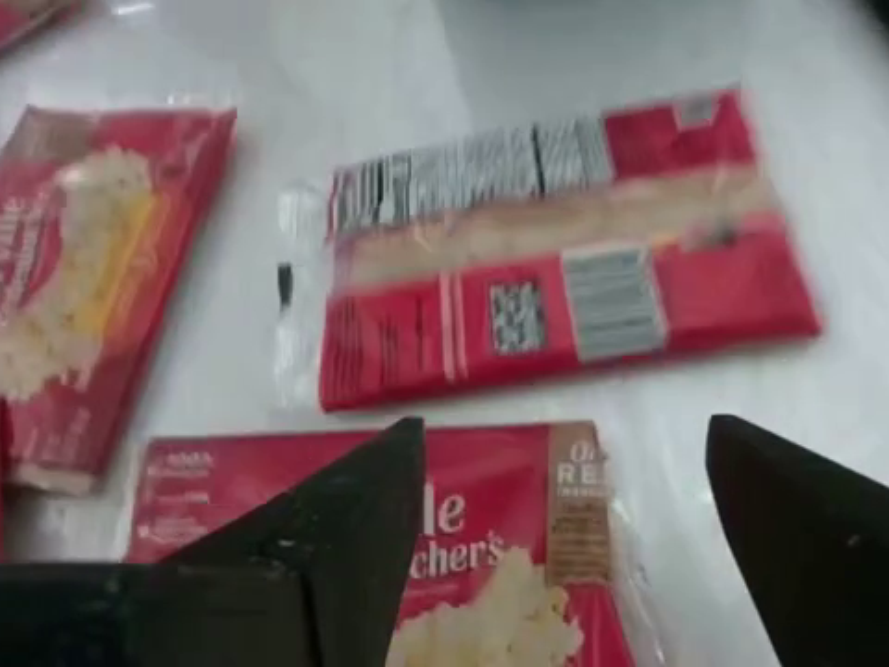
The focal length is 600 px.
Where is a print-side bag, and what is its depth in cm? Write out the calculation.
Pixel: (550, 249)
Endpoints: (283, 290), (779, 211)
Span in the image = √((779 − 283)² + (290 − 211)²) = 502 px
True span ≈ 16.6 cm
Distance from the camera = focal length × true span ÷ span in the image = 600 × 16.6 ÷ 502 = 19.8 cm
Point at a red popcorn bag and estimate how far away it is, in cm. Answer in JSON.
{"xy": [36, 325], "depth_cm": 22.1}
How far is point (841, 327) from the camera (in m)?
0.182
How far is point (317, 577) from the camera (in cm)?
6.1
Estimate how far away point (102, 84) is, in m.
0.296
